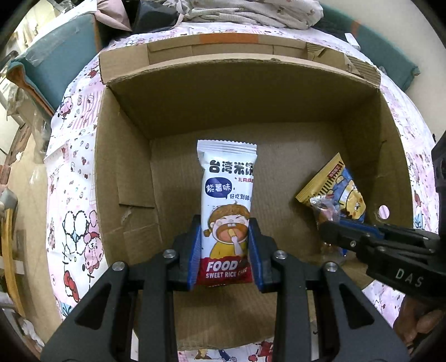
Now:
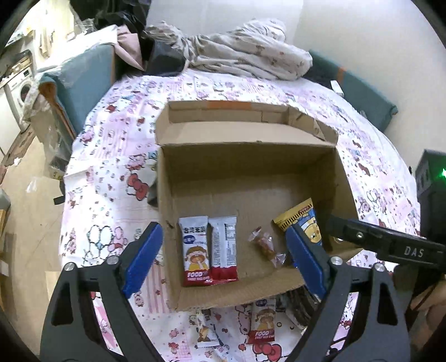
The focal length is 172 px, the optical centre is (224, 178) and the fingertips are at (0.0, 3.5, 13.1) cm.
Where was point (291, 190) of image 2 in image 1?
[322, 145]
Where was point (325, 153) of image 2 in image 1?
[366, 95]
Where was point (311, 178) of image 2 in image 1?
[347, 131]
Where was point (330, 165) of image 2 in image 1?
[373, 113]
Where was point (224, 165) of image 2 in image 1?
[222, 107]
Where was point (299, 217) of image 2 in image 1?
[333, 184]
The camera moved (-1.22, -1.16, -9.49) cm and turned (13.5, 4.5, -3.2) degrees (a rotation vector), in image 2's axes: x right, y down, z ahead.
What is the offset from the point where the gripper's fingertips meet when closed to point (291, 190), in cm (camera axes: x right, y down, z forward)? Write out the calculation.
Match in image 1: (322, 145)
Lens distortion: too large to triangulate
Depth by eye: about 31.3 cm
Right of the camera: about 13.0 cm
Down from the camera: about 2.3 cm
From the fingertips = (right, down, depth) - fingertips = (13.0, 2.3, 31.3) - (0.0, 3.5, 13.1) = (13.0, -1.2, 18.2) cm
Would closing now pinch that exact spot? no
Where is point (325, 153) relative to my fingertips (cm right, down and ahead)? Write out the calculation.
Match in image 1: (366, 95)
Lens distortion: too large to triangulate
Depth by eye: about 26.4 cm
Right of the camera: about 18.0 cm
Down from the camera: about -4.5 cm
From the fingertips = (right, down, depth) - fingertips = (18.0, -4.5, 26.4) - (0.0, 3.5, 13.1) = (18.0, -8.0, 13.3) cm
Would closing now pinch that exact spot? no
